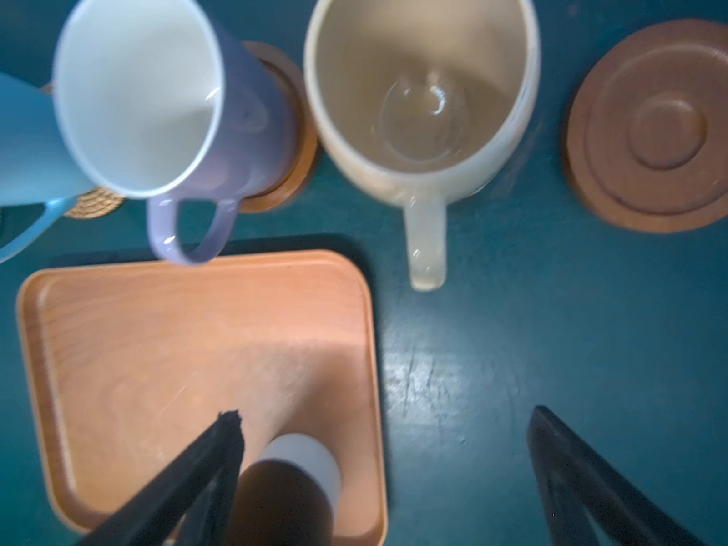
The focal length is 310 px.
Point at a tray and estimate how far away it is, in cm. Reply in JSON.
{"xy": [156, 344], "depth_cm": 25.5}
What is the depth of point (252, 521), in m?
0.163
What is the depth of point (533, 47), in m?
0.108
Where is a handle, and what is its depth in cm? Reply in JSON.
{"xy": [423, 209], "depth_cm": 13.2}
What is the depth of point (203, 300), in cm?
24.3
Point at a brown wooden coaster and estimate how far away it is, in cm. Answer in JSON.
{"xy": [678, 122], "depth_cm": 17.6}
